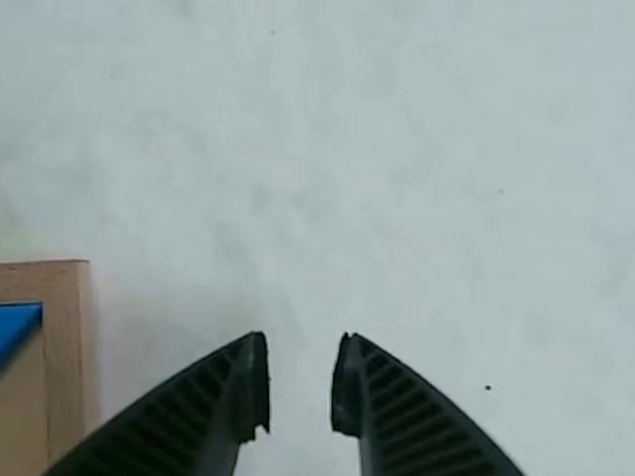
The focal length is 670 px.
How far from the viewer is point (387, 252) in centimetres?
16.5

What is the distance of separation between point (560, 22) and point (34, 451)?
0.167 m

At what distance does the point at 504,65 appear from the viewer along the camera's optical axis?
0.167 metres

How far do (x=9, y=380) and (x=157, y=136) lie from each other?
71 millimetres

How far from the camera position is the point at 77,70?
0.569 ft

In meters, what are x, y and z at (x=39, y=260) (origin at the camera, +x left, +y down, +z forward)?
(0.071, 0.006, 0.170)

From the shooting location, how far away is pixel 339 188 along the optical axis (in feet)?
0.548

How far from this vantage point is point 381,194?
0.166 metres

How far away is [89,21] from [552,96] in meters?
0.119

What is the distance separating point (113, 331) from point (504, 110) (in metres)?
0.112

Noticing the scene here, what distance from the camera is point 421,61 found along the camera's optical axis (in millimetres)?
169

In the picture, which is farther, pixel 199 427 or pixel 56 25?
pixel 56 25

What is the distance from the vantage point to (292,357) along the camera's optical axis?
0.539ft

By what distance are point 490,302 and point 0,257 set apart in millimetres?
124

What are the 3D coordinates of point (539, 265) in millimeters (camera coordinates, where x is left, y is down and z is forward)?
(-54, 7, 163)

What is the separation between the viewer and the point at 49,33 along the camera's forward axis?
0.175 metres

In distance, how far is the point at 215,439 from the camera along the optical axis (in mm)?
105

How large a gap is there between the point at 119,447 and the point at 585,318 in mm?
113

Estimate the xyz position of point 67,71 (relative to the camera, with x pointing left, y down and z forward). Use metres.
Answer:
(0.065, -0.043, 0.174)

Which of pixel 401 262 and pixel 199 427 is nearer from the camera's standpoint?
pixel 199 427
